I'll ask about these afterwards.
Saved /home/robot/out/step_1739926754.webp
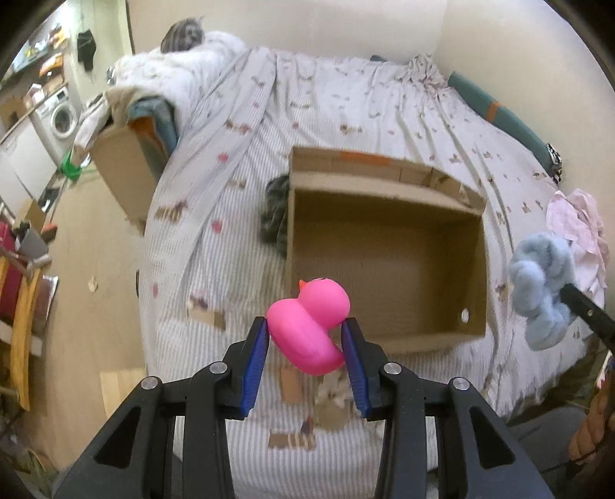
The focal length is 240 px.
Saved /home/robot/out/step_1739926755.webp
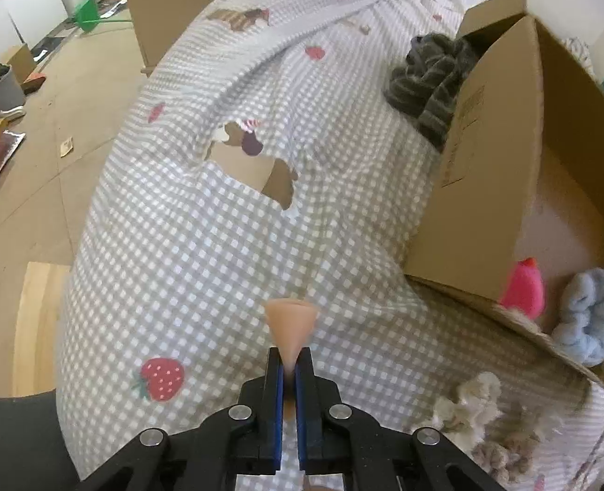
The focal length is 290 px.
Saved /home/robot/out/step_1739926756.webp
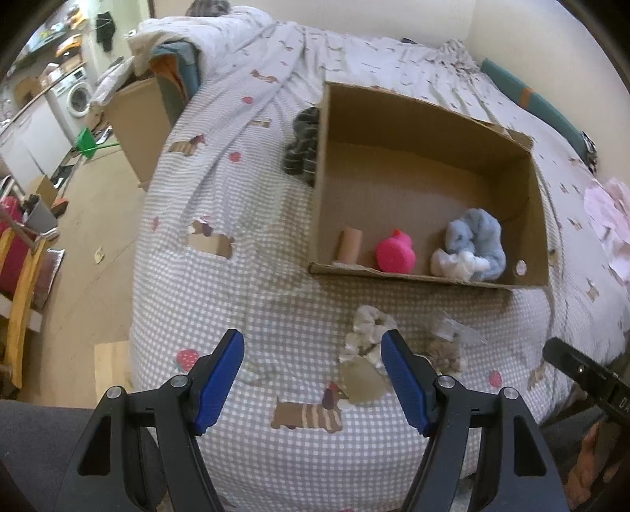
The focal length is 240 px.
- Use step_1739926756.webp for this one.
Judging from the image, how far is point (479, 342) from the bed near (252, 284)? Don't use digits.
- twenty-six centimetres
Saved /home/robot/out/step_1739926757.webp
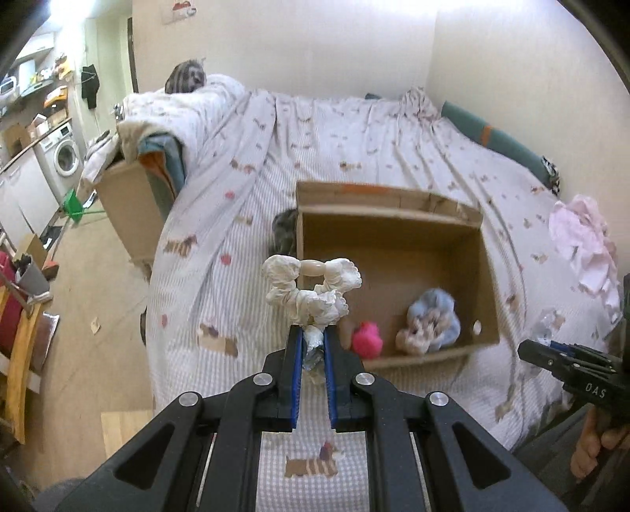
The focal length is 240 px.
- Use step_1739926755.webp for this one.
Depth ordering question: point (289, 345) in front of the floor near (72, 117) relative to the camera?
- yes
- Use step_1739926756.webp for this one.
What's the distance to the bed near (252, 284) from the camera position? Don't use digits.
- twenty-four centimetres
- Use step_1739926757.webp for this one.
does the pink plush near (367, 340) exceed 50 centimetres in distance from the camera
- no
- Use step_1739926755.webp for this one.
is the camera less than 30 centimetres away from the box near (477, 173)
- yes
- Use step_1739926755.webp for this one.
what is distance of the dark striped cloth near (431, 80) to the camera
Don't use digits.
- twenty centimetres
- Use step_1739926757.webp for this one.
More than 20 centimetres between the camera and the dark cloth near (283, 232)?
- yes
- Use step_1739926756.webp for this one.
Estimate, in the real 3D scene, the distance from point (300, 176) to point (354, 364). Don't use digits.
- twenty-six centimetres
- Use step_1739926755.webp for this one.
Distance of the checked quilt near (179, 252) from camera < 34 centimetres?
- yes
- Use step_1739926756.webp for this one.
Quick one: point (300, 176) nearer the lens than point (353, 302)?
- no
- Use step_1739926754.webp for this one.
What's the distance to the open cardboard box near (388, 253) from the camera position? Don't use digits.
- thirty-six centimetres
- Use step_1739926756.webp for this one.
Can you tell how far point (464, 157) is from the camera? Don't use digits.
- twenty-seven centimetres
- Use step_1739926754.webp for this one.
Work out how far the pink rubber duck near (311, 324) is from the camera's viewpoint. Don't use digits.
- eleven centimetres
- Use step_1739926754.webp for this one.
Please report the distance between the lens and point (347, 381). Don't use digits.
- twenty-seven centimetres
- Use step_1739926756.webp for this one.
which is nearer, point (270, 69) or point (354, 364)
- point (354, 364)
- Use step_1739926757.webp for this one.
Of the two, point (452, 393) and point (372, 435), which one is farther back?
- point (452, 393)
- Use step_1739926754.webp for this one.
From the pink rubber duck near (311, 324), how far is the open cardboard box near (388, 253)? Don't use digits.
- twenty-nine centimetres
